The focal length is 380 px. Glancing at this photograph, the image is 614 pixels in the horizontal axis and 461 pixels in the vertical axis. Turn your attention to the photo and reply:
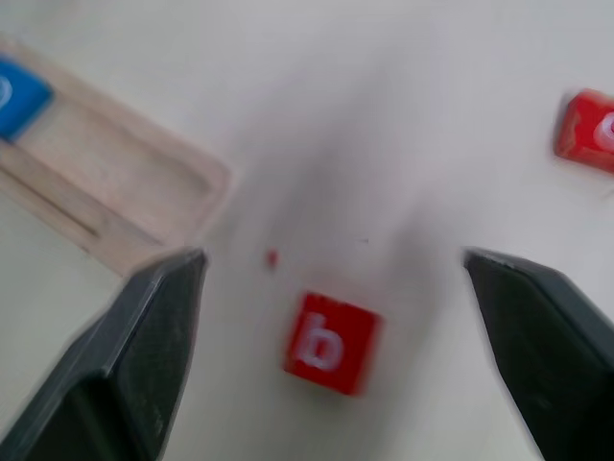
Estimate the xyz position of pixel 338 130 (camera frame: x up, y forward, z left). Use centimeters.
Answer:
(4.6, 17.4, -1.6)

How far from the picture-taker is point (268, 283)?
0.153 metres

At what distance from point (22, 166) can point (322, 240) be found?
14.3 centimetres

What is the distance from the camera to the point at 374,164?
168 millimetres

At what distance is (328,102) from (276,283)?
3.49 inches

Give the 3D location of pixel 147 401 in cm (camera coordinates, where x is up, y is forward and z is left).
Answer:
(-2.9, 6.3, 2.6)

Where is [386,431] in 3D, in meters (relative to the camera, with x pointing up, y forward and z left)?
(-0.066, 0.121, -0.027)

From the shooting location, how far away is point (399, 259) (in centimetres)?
15.2

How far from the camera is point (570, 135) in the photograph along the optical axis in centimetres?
16.0

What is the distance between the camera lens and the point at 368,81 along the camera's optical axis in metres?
0.180

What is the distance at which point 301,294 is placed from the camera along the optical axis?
14.9 centimetres

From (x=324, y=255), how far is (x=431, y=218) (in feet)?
0.156

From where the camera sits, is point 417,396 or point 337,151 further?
point 337,151

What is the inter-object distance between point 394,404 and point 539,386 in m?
0.062

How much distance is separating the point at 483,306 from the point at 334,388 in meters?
0.059

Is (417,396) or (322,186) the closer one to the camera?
(417,396)

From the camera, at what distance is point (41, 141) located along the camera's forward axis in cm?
17.4

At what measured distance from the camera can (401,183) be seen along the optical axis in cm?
16.5

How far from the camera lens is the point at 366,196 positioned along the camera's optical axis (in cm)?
16.4

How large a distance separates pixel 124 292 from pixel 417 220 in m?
0.122
